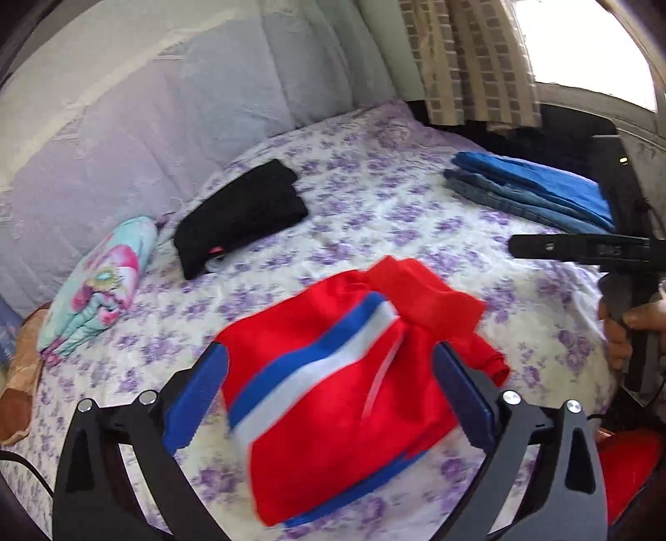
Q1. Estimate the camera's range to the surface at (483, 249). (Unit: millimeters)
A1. 289

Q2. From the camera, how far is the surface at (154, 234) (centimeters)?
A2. 68.7

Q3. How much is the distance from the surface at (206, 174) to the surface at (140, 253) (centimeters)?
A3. 33.5

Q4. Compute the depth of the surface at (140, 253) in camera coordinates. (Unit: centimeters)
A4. 56.2

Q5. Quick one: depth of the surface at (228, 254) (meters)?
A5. 0.480

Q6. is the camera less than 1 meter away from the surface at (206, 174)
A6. Yes

